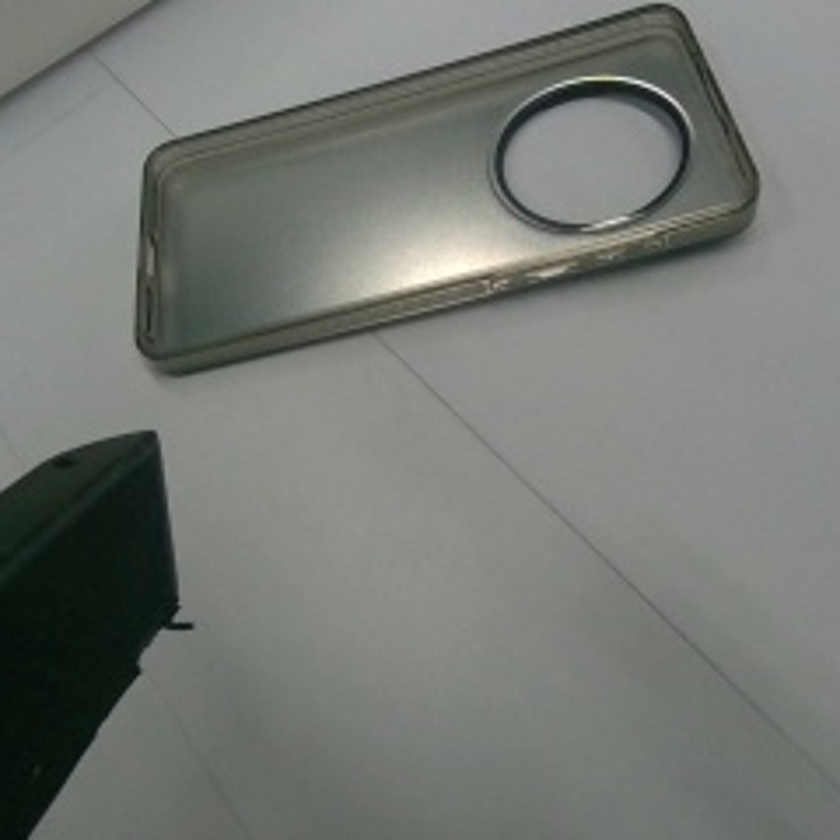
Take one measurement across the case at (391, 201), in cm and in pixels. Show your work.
Real span ≈ 17.2 cm
Edges: (139, 269), (727, 111)
Span in the image = √((727 − 139)² + (269 − 111)²) = 609 px
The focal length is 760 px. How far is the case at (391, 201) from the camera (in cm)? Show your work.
Distance = focal length × real span / span in the image = 760 × 17.2 / 609 = 21.5 cm
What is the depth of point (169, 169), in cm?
23.6
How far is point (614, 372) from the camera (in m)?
0.185
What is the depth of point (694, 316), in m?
0.188
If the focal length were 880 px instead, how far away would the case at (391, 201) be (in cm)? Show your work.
Distance = focal length × real span / span in the image = 880 × 17.2 / 609 = 24.9 cm
